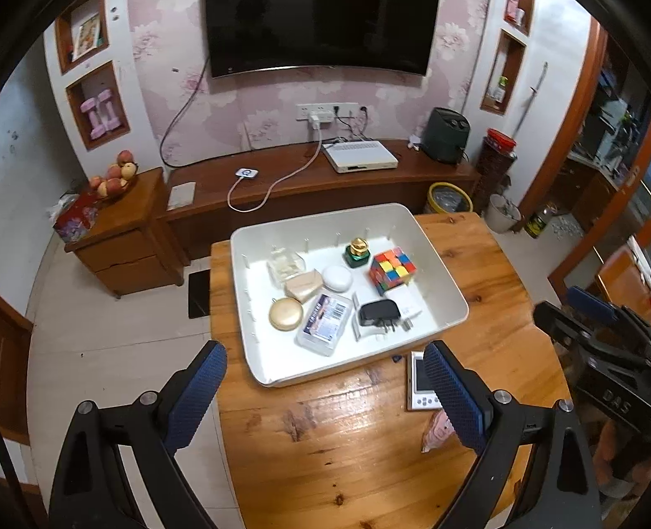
The picture puts the spot at pixel column 387, row 166 at a depth of 115.1 centimeters.
Measured in 3D, the distance from the spot at pixel column 319, row 82 to the spot at pixel column 387, row 166 is 53.7 centimeters.
The segment joining the spot at pixel column 473, row 350 and the spot at pixel column 424, row 436 has a length of 17.1 centimeters.
Between the spot at pixel column 473, row 350 and the spot at pixel column 408, row 163, the one that comes first in depth is the spot at pixel column 473, row 350.
Going straight from the spot at pixel column 408, row 163 to the spot at pixel column 411, row 141 covers 26.2 centimeters.
The camera sees the spot at pixel column 411, row 141 at a depth of 135.2 centimeters.
Measured from the camera, the spot at pixel column 424, row 436 is 28.7 centimeters away.
